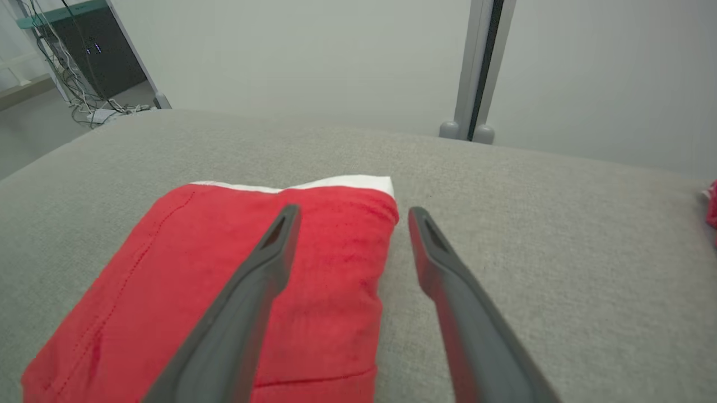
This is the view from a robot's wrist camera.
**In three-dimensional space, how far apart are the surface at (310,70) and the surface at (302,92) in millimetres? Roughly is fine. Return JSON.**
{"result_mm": 68}

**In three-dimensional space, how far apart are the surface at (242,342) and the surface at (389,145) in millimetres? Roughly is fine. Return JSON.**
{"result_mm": 287}

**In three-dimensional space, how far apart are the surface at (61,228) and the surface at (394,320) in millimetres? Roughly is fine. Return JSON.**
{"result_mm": 327}

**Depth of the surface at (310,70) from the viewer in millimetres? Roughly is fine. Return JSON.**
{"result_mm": 649}

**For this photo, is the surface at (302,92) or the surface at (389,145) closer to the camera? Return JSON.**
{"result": "surface at (389,145)"}

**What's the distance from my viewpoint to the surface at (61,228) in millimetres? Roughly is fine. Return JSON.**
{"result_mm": 254}

